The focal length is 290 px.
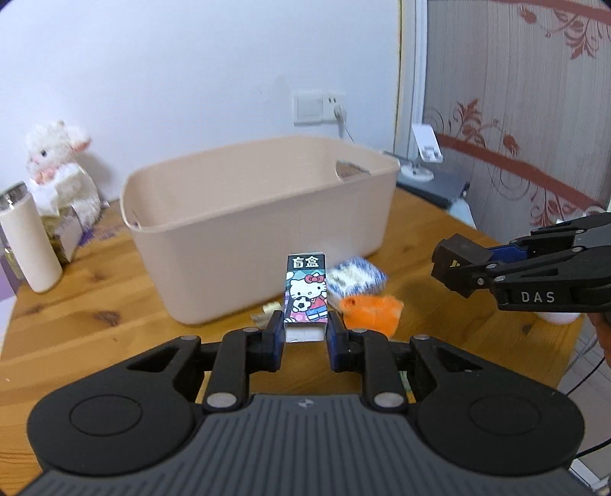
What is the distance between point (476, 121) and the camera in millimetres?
688

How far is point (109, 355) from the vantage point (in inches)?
8.70

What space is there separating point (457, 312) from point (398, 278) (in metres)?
0.083

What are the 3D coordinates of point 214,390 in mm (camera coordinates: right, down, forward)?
(-24, 37, 64)

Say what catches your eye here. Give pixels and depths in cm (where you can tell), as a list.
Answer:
- plush lamb [61, 172]
- cube [458, 263]: 20.2 cm
- white tumbler [31, 244]
- Hello Kitty box [306, 296]: 15.4 cm
- blue-white packet [357, 279]: 29.0 cm
- beige bin [244, 214]: 21.3 cm

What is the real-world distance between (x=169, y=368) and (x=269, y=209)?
0.168 m

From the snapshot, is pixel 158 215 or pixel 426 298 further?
pixel 158 215

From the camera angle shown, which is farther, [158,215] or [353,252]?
[158,215]

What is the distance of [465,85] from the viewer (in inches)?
26.25

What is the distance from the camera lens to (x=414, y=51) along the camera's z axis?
736 mm

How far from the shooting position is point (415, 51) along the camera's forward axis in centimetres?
73.5

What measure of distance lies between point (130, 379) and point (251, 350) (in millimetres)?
46

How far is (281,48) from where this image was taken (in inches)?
22.81

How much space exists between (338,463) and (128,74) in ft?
2.236

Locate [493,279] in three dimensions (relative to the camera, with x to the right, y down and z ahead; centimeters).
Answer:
(12.4, 2.1, 15.9)

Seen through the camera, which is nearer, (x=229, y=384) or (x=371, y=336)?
(x=229, y=384)

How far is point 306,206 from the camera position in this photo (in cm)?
24.5

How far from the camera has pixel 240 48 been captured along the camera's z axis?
1.744ft
